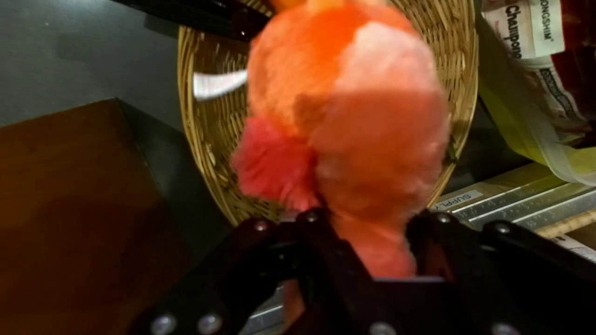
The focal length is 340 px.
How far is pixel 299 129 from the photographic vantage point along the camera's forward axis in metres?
0.134

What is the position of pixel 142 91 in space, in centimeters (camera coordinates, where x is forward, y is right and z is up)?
(23.8, -10.9, 5.3)

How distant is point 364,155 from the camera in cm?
12.5

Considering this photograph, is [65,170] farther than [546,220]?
No

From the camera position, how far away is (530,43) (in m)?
0.161

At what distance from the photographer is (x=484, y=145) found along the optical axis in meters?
0.282

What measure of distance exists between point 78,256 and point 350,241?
4.47 inches

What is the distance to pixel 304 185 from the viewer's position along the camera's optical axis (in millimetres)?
137

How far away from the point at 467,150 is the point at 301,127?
0.203 meters

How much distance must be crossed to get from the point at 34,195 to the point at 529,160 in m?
0.336

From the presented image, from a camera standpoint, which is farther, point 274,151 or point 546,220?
point 546,220

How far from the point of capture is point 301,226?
4.81 inches

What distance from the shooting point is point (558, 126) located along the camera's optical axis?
7.52 inches

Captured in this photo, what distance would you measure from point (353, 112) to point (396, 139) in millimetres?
19

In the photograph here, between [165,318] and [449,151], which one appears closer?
[165,318]

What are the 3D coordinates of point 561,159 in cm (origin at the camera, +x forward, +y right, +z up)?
(22.0, 16.9, 0.5)

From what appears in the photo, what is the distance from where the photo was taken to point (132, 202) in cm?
20.6

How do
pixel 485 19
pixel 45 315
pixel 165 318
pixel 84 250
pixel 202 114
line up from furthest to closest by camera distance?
pixel 202 114
pixel 485 19
pixel 84 250
pixel 45 315
pixel 165 318

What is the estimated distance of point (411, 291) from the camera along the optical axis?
0.092 meters

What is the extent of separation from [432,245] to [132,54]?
0.727 feet

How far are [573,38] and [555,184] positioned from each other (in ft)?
0.440

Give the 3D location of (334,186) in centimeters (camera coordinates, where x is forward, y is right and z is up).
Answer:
(13.2, 1.4, -0.7)

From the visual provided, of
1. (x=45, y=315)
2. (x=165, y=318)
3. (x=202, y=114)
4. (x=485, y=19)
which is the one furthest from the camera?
(x=202, y=114)
